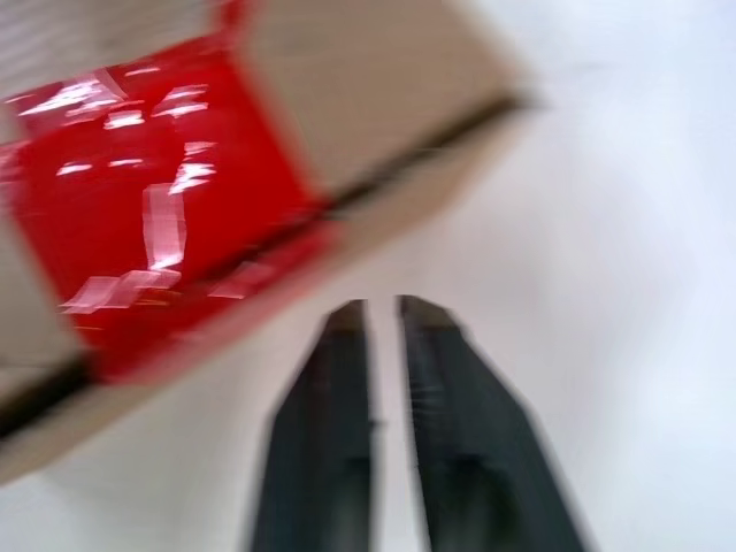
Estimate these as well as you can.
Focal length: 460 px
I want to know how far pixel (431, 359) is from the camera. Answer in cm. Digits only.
7.2
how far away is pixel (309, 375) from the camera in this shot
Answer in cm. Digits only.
7.2
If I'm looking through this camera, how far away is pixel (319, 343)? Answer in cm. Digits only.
7.8
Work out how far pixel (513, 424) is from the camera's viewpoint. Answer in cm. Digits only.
6.5
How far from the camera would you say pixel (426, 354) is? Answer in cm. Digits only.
7.3
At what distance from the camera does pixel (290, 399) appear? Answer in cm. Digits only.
6.9
